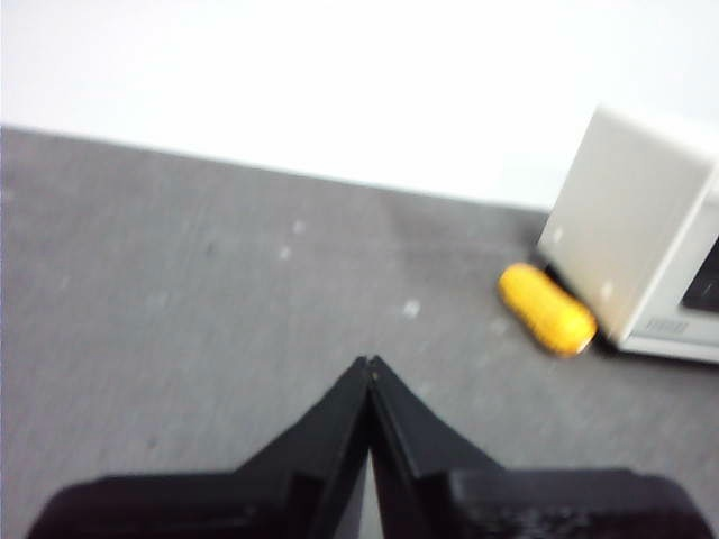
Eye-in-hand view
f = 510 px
### how far do I still have to push forward to be even with the yellow bumpy corn cob
(Unit: mm) Reply in plain English.
315 millimetres along the approach axis.

### what's the side-to-side gap from the fingers to the yellow bumpy corn cob
(Unit: mm) Reply in plain English.
Something like 177 millimetres to the right.

